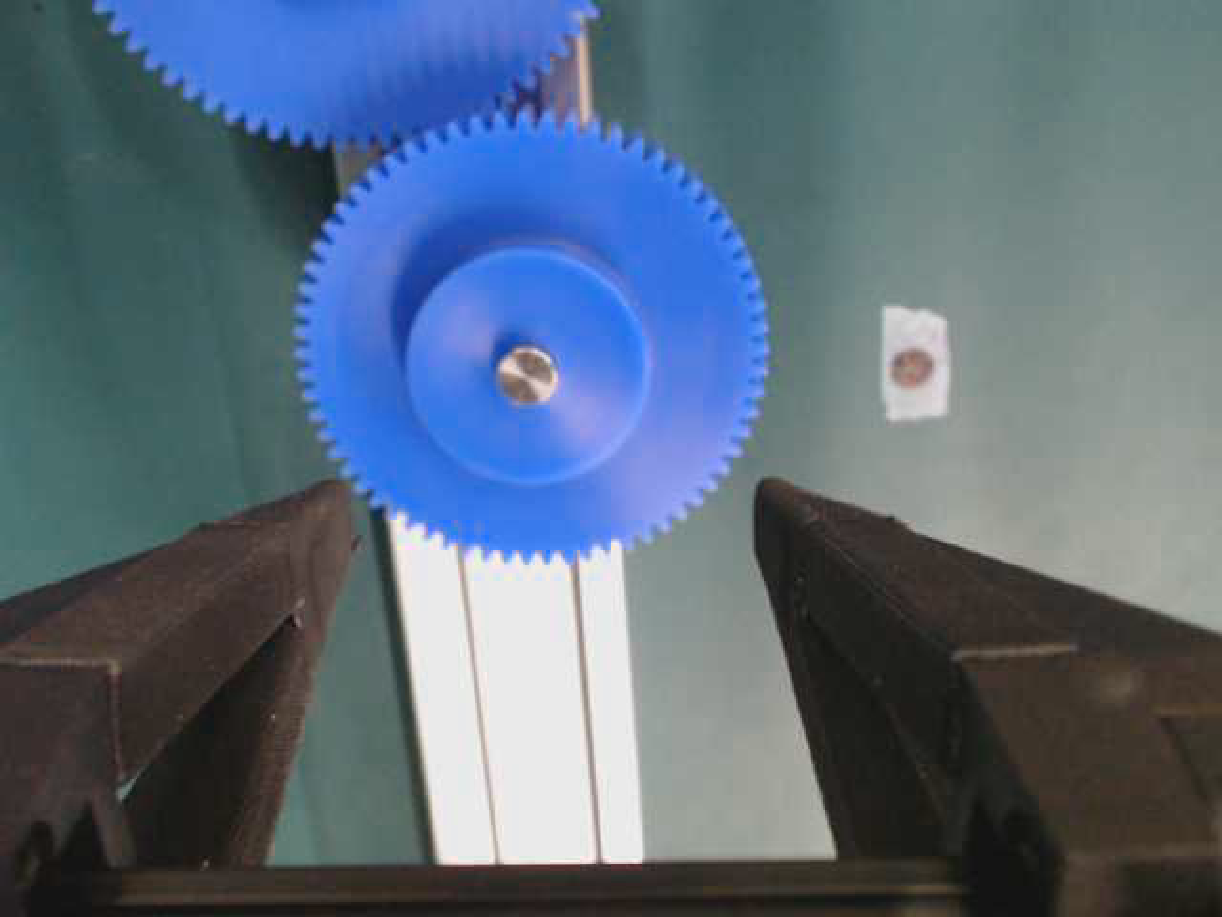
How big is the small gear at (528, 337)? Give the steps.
Real size ≈ 10.1 cm
Opposite edges: (298, 337), (766, 337)
Apparent size = 766 - 298 = 468 px
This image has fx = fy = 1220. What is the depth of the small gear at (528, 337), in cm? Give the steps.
Depth = focal length × real size / apparent size = 1220 × 10.1 / 468 = 26.3 cm
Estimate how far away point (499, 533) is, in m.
0.28
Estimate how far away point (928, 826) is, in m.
0.12
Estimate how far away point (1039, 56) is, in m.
0.30
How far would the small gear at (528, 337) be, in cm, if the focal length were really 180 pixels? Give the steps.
Depth = focal length × real size / apparent size = 180 × 10.1 / 468 = 3.9 cm
